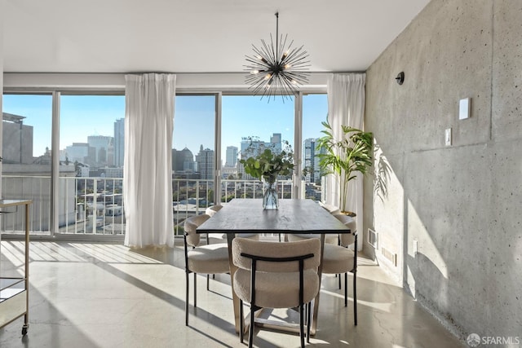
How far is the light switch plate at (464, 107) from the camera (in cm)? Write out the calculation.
Opposite edges: (464, 98), (464, 119)
Physical size ≈ 15.8 cm
Size in the image = 119 - 98 = 21 px
Focal length ≈ 310 px
Depth = focal length × physical size / size in the image = 310 × 15.8 / 21 = 233.2 cm
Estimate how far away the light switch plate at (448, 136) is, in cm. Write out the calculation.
Opposite edges: (448, 128), (448, 146)
Physical size ≈ 14.8 cm
Size in the image = 146 - 128 = 18 px
Depth = focal length × physical size / size in the image = 310 × 14.8 / 18 = 254.9 cm
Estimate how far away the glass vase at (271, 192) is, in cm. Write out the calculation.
Opposite edges: (270, 175), (270, 210)
Physical size ≈ 33.6 cm
Size in the image = 210 - 175 = 35 px
Depth = focal length × physical size / size in the image = 310 × 33.6 / 35 = 297.6 cm
